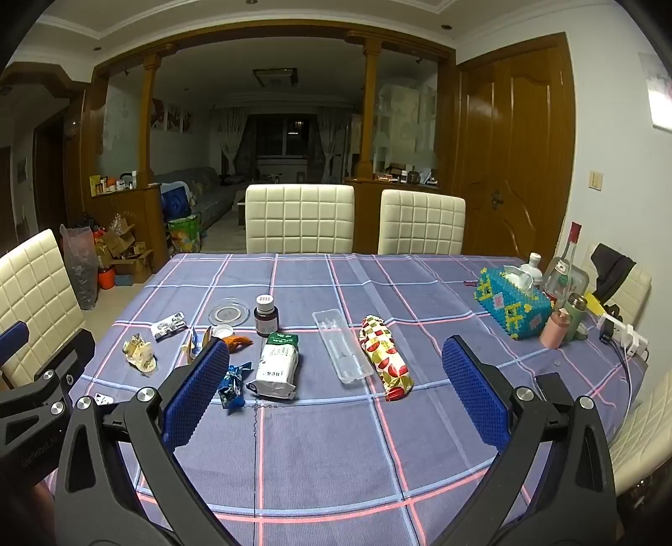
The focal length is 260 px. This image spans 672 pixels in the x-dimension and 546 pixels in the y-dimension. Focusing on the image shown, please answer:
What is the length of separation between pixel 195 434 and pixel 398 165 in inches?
104.38

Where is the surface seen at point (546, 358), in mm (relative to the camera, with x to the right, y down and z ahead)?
(445, 187, 387)

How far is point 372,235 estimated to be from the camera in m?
2.262

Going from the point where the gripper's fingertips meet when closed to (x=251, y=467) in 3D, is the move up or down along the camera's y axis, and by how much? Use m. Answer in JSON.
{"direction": "down", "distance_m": 0.191}

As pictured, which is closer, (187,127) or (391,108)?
(391,108)

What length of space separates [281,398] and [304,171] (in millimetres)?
5440

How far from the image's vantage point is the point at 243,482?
0.201 m

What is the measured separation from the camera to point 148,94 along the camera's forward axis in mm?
1479

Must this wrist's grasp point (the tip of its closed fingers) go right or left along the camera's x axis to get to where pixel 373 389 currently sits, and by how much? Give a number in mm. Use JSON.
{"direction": "right", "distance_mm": 55}

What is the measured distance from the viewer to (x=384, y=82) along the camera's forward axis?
224.0cm

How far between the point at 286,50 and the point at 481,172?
2.689m

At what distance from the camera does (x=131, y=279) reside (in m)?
1.901

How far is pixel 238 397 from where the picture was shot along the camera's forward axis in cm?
30.0

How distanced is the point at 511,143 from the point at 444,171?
0.878m

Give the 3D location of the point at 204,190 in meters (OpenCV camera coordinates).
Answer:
(-2.449, -1.477, 4.275)

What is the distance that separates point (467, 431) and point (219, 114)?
644.1 centimetres

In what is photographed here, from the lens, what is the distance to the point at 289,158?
16.683 feet

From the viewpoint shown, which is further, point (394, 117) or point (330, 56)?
point (330, 56)

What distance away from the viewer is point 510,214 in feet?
4.655

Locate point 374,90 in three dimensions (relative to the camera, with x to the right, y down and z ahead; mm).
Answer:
(340, -1546, 1829)

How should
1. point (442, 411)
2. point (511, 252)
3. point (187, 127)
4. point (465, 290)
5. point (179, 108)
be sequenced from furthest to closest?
1. point (187, 127)
2. point (179, 108)
3. point (511, 252)
4. point (465, 290)
5. point (442, 411)

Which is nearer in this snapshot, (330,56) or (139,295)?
(139,295)

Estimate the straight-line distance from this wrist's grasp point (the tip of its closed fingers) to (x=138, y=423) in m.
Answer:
0.100

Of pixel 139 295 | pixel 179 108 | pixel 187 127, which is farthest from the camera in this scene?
pixel 187 127

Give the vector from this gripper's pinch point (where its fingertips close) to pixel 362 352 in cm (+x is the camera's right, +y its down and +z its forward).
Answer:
(4.5, 10.5, 29.7)

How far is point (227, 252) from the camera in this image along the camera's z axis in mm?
2744

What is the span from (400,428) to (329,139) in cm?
560.7
